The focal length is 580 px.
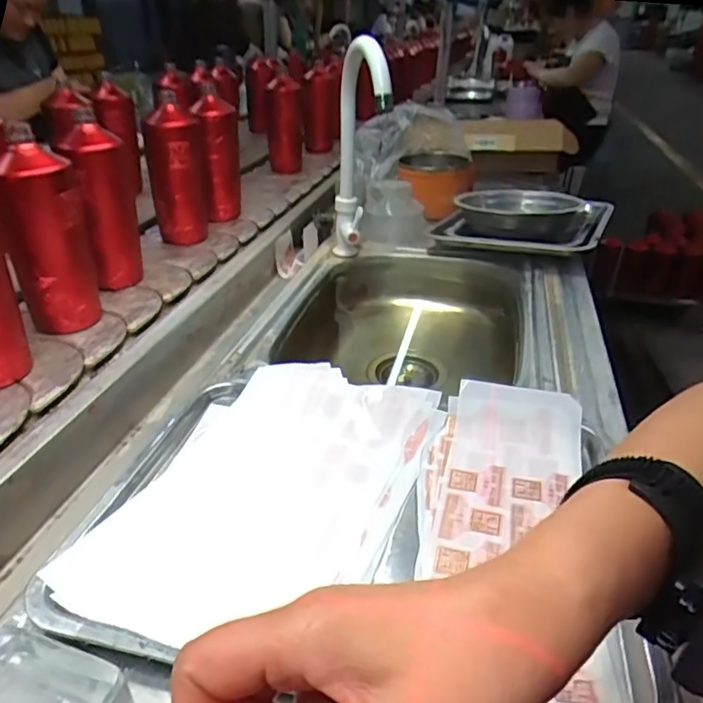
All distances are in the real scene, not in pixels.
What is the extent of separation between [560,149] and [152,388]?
1076mm

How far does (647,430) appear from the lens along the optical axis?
0.968 ft

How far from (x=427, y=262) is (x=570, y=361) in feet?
1.190

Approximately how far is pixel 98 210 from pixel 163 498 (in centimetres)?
41.7

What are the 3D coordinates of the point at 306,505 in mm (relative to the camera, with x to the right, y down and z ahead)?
(-36, 124, 464)

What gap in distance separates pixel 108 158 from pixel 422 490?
53.4cm

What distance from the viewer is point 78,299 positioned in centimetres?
64.4

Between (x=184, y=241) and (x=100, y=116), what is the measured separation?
389mm

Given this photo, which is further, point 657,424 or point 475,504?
point 475,504

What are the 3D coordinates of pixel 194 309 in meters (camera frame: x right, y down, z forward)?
(-0.184, -0.049, 0.675)

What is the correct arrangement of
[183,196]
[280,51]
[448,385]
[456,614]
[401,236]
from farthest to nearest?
1. [280,51]
2. [401,236]
3. [183,196]
4. [448,385]
5. [456,614]

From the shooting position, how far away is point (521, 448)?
49.1 centimetres

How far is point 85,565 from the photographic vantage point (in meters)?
0.391

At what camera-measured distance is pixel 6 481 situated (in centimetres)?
43.2

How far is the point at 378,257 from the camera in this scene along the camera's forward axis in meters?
0.927

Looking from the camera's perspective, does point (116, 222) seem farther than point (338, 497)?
Yes

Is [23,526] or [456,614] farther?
[23,526]

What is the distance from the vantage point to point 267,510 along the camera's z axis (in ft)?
1.502

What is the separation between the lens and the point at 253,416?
0.546 meters

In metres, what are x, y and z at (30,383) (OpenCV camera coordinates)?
(-0.315, 0.032, 0.565)

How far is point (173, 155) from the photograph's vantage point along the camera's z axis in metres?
0.830

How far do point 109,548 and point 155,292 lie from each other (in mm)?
405

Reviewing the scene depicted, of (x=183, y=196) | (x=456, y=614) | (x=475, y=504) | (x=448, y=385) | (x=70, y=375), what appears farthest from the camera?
(x=183, y=196)
